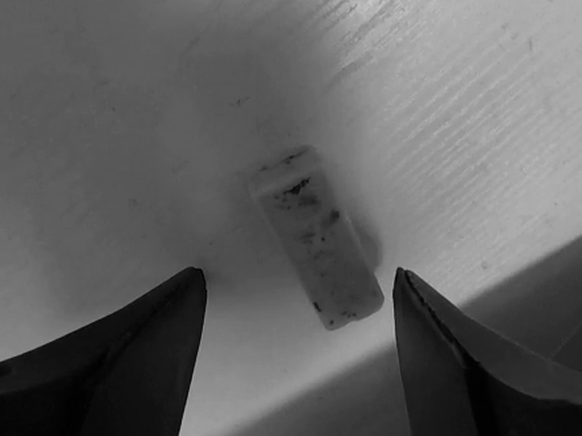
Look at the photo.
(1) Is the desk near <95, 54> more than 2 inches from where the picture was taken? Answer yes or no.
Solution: yes
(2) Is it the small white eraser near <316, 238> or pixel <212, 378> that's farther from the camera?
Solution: pixel <212, 378>
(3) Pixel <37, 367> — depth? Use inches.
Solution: 3.1
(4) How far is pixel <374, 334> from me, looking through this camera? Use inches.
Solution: 6.9
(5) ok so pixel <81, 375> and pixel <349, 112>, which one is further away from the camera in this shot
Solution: pixel <349, 112>
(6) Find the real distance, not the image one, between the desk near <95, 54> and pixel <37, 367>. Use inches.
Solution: 2.8
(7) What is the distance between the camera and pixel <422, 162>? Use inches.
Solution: 5.7
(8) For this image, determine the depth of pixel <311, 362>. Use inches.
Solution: 7.0
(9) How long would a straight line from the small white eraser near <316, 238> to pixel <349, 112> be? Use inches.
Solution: 1.3
